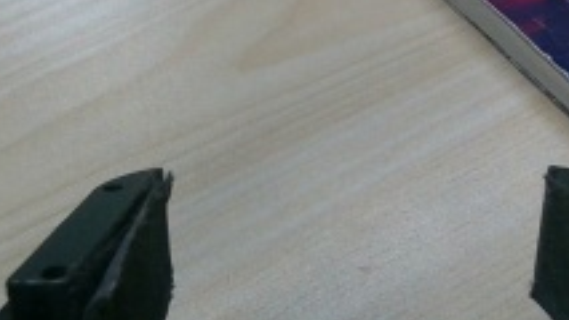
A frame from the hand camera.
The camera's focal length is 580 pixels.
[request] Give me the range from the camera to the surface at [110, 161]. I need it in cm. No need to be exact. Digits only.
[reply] 16
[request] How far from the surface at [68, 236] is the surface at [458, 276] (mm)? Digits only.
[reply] 91
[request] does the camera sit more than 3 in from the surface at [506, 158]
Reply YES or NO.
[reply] YES
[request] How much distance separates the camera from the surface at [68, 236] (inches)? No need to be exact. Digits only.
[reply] 3
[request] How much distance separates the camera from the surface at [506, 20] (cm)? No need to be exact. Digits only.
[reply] 16
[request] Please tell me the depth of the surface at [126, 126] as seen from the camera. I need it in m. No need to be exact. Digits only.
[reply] 0.16
